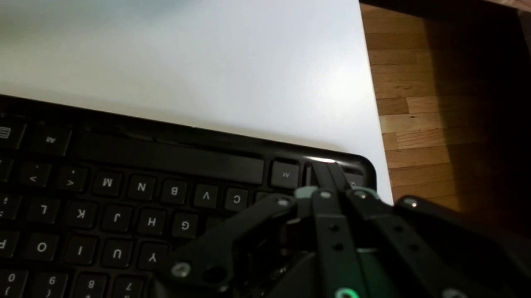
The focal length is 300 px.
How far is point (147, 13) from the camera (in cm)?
22.1
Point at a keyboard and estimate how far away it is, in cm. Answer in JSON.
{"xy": [159, 188], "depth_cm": 18.6}
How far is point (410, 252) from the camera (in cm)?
8.6
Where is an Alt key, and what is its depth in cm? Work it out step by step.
Location: (285, 174)
Edge pixels: (271, 173), (298, 176)
Size in pixels = √((298 − 271)² + (176 − 173)²) = 27 px
Real size ≈ 1.8 cm
Depth = focal length × real size ÷ size in pixels = 300 × 1.8 ÷ 27 = 20.0 cm
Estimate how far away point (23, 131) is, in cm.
17.5
